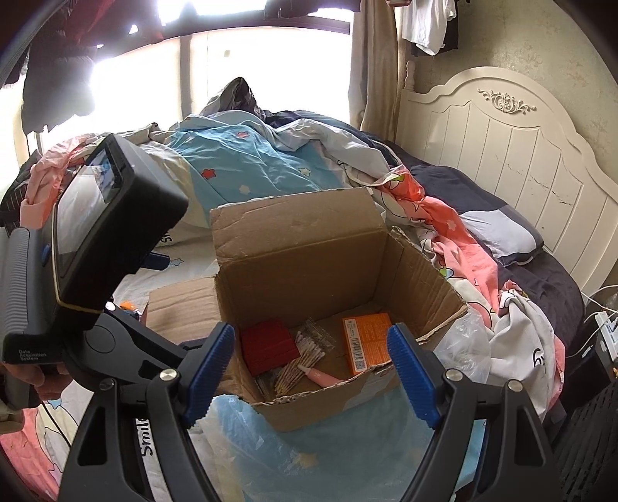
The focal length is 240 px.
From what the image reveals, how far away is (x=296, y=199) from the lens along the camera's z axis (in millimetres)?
315

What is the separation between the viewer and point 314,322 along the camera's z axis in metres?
0.37

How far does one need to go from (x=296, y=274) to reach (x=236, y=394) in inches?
7.27

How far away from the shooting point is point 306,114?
2.176 ft

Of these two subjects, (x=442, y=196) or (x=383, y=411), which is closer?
(x=383, y=411)

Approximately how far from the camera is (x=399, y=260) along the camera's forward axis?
32.5 cm

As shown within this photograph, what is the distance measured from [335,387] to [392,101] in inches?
64.27

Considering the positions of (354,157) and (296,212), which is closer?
(296,212)

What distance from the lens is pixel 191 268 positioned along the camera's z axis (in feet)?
1.58

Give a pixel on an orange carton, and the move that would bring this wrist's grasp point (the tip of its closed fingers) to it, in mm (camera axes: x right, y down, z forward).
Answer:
[365, 342], offset (80, 76, 196)

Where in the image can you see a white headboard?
[502,155]

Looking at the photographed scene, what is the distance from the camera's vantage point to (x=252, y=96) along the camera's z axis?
2.141 feet

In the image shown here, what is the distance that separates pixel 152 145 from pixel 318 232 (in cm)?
60.0

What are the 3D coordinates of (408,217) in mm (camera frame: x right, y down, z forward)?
(253, -120, 563)

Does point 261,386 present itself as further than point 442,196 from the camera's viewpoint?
No

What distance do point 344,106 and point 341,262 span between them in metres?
1.27

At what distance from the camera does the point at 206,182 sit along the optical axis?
49.0 cm

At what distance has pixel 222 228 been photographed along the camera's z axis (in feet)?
0.92

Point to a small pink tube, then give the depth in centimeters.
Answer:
[323,377], 29.8 centimeters

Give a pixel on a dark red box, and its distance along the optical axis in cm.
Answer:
[269,344], 29.5 cm

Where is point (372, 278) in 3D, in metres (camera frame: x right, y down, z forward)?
(0.102, 0.024, 0.380)

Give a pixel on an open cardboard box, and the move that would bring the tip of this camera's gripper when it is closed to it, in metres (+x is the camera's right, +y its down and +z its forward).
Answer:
[294, 247], offset (-0.020, -0.057, 0.158)
